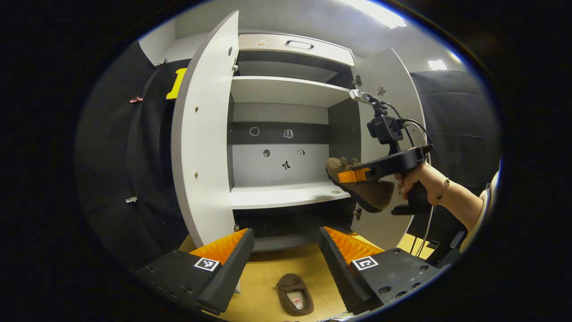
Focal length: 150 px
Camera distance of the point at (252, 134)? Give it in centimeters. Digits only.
66.2
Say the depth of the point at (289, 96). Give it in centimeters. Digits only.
57.8
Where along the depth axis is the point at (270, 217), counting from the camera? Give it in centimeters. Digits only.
63.3
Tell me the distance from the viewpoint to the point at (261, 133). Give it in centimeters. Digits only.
67.0
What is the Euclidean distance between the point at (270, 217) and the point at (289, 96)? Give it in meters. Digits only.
0.640
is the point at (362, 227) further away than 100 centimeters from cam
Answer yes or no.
no
